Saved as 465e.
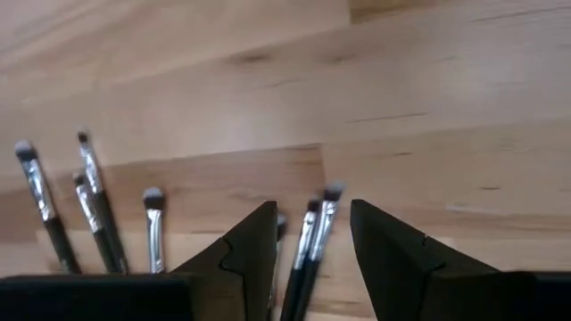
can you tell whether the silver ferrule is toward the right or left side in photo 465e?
Left.

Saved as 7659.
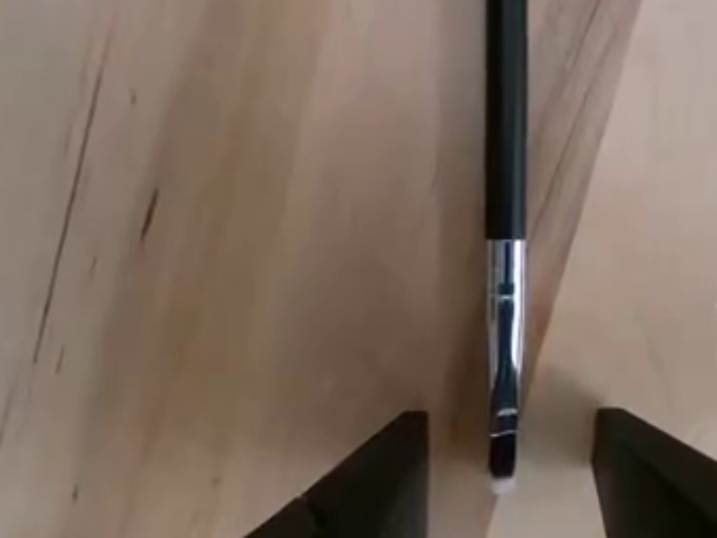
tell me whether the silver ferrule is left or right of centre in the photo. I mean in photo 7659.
Right.

